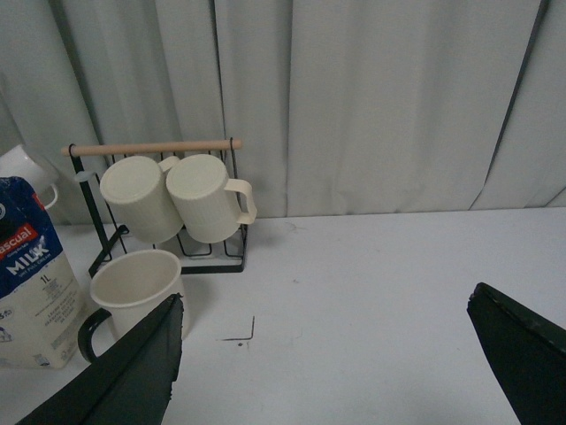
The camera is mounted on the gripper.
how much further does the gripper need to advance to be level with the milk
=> ~18.5 cm.
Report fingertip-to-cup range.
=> ~37.9 cm.
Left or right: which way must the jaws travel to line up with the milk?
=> Left.
